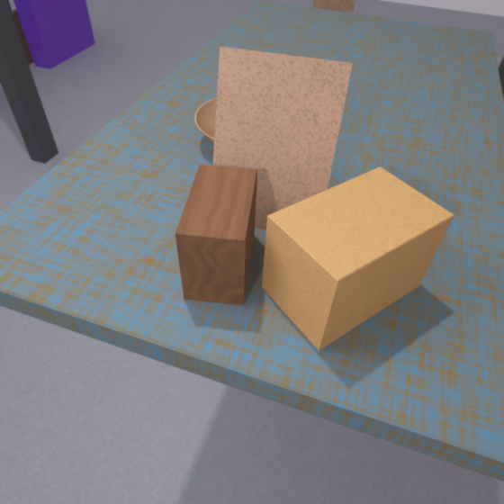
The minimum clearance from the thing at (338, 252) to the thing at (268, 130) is 2 cm.
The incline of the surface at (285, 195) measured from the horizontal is 73°.
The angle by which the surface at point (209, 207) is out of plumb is 90°.
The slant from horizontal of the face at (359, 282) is 90°.
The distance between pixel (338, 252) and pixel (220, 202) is 10 cm.
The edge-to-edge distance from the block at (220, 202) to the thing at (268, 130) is 1 cm.
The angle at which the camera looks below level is 45°.
